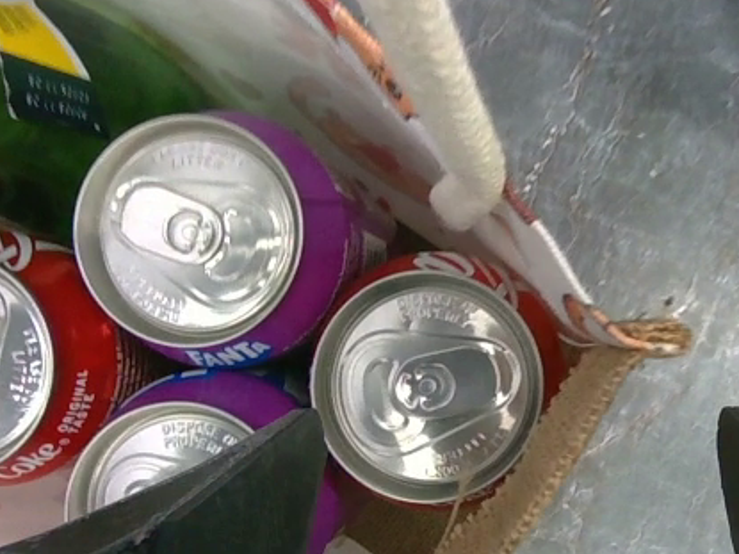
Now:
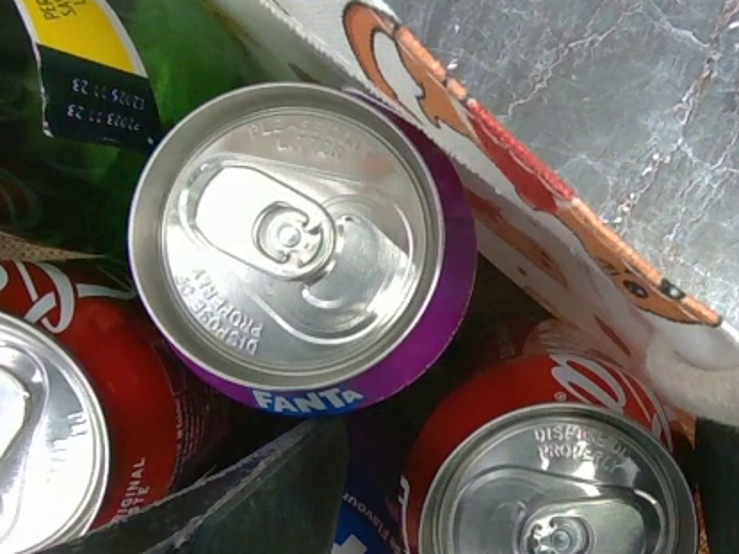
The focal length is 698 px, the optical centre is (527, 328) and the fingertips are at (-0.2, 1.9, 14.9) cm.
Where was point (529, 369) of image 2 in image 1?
[396, 264]
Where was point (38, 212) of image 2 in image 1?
[11, 191]
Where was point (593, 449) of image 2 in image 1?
[447, 310]
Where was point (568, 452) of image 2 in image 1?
[426, 314]
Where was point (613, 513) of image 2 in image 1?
[470, 361]
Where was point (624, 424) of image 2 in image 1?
[470, 285]
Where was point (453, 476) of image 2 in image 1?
[336, 345]
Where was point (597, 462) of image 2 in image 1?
[451, 320]
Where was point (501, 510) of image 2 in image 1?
[376, 368]
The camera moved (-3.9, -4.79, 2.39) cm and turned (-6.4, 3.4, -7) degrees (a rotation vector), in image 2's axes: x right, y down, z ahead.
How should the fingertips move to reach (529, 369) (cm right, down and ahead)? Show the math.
Same point in image 1: (396, 264)
Lens distortion: small
Without the rotation = (396, 264) rotated by (6.4, -3.4, 7) degrees = (364, 164)
Shift in y = 164 − 369 = -205 px
Pixels from centre = 164 − 328 = -164 px
Depth = (focal length × move down − pixels from centre × move ahead) ÷ shift = (698 × (-4.79) − (-164) × 2.39) ÷ (-205) = (-3343.42 − (-391.96)) ÷ (-205) = -2951.46 ÷ (-205) = 14.4 cm
Right of the camera = (x − centre x) × depth ÷ focal length = (529 − 527) × 14.4 ÷ 698 = 0.0 cm
Down from the camera = (y − centre y) × depth ÷ focal length = (369 − 328) × 14.4 ÷ 698 = 0.8 cm
Offset = (right, down, depth) − fingertips = (0.0, 0.8, 14.4) − (-0.2, 1.9, 14.9) = (0.2, -1.1, -0.5) cm
Between the fingers? maybe
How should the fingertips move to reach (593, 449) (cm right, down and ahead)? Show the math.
Same point in image 1: (447, 310)
Lens distortion: small
Without the rotation = (447, 310) rotated by (6.4, -3.4, 7) degrees = (411, 219)
Shift in y = 219 − 449 = -230 px
Pixels from centre = 219 − 328 = -109 px
Depth = (focal length × move down − pixels from centre × move ahead) ÷ shift = (698 × (-4.79) − (-109) × 2.39) ÷ (-230) = (-3343.42 − (-260.51)) ÷ (-230) = -3082.91 ÷ (-230) = 13.4 cm
Right of the camera = (x − centre x) × depth ÷ focal length = (593 − 527) × 13.4 ÷ 698 = 1.3 cm
Down from the camera = (y − centre y) × depth ÷ focal length = (449 − 328) × 13.4 ÷ 698 = 2.3 cm
Offset = (right, down, depth) − fingertips = (1.3, 2.3, 13.4) − (-0.2, 1.9, 14.9) = (1.5, 0.4, -1.5) cm
Between the fingers? yes
